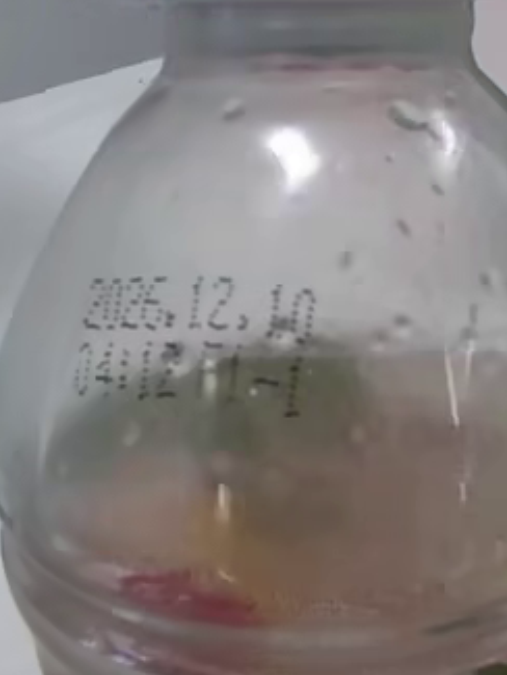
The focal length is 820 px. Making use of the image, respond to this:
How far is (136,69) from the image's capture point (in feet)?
2.920

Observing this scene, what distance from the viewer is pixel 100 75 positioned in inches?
35.54

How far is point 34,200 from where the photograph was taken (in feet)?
2.214

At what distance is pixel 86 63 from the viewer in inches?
35.98

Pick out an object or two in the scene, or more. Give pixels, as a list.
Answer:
- bottle [333, 439]

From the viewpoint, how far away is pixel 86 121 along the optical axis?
807 millimetres

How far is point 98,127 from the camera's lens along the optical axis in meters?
0.784

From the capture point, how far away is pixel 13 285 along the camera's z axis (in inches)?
22.04

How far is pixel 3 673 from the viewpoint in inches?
11.80
